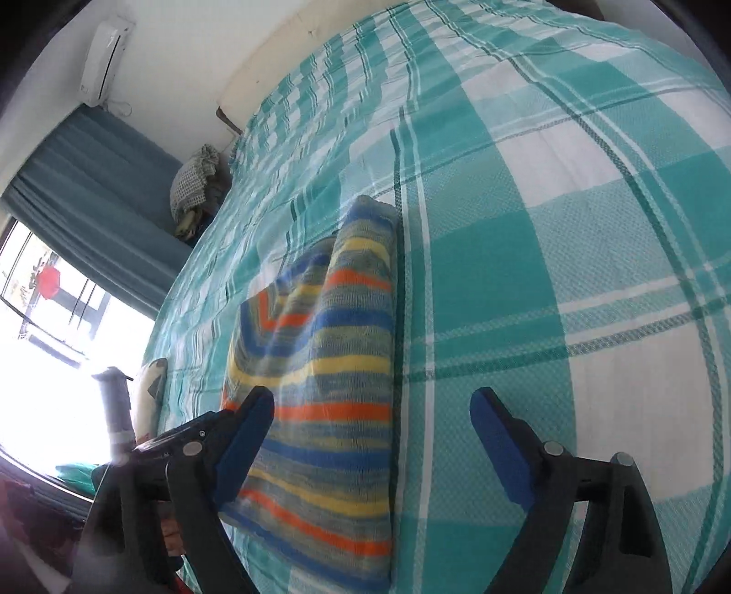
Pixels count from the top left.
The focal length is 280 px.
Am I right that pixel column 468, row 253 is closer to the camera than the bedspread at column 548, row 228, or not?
No

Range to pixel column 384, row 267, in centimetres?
About 18 cm

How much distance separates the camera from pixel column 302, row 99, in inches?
About 37 in

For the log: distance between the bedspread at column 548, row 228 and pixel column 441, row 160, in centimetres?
About 12 cm

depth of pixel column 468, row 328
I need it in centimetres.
About 14 cm

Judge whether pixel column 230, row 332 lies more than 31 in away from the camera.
No

